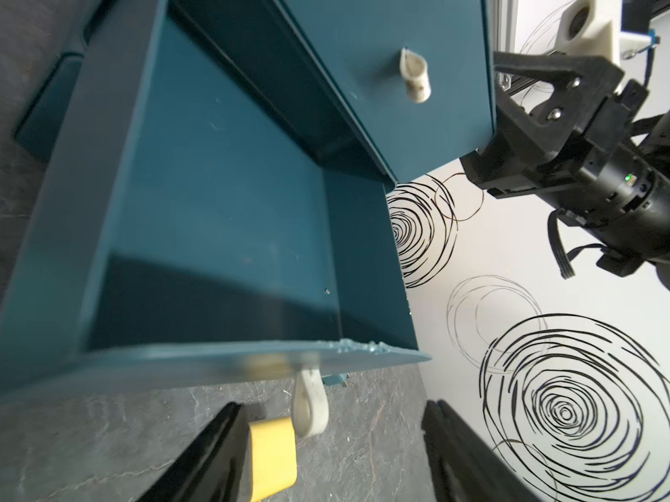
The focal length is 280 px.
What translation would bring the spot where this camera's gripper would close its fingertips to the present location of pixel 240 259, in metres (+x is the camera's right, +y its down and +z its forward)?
(-0.051, -0.047, 0.058)

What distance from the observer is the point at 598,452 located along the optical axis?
511 mm

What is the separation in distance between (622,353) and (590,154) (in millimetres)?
563

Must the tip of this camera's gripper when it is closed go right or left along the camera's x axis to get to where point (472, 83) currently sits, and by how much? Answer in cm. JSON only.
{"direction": "right", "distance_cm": 7.8}

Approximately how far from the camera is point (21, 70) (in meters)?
0.16

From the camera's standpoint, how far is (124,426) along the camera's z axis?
14.5cm

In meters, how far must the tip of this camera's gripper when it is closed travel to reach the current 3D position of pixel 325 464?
0.22

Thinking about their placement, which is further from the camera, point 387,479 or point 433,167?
point 387,479

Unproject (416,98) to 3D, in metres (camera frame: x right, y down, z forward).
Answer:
(0.040, -0.069, 0.137)

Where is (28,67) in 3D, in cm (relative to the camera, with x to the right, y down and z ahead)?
(-17.9, -10.0, 16.4)

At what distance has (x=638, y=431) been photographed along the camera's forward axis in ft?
1.62

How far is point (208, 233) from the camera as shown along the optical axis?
0.14m

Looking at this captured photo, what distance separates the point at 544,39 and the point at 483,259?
0.48 m

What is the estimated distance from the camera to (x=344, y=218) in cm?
24.9

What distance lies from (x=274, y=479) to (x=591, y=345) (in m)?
0.65

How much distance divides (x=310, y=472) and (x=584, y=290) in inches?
24.50

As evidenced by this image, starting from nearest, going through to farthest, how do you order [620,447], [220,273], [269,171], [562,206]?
[220,273], [269,171], [562,206], [620,447]

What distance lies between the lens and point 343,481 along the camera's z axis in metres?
0.28

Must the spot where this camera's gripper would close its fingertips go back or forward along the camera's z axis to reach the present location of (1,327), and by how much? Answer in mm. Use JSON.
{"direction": "back", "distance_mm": 33}

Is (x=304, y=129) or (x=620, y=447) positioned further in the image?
(x=620, y=447)

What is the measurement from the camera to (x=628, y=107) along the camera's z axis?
6.91 inches

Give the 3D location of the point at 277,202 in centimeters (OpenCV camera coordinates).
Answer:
(-4.1, -3.2, 19.8)

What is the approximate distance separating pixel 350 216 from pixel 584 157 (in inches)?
6.37

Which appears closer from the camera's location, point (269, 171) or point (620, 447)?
point (269, 171)

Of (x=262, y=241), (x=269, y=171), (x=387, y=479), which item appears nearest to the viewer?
(x=262, y=241)

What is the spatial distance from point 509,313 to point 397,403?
0.34 meters

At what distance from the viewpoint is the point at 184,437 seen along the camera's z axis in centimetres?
16.8
